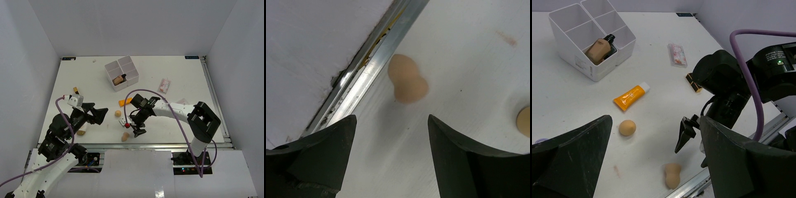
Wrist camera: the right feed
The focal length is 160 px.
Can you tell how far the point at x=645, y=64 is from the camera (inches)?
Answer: 22.8
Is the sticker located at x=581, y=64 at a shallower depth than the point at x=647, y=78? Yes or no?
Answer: yes
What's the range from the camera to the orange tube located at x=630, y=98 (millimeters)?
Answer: 463
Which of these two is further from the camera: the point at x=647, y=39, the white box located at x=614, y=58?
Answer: point at x=647, y=39
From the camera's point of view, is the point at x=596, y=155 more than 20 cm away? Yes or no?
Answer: no
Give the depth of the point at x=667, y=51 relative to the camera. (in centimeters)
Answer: 65.6
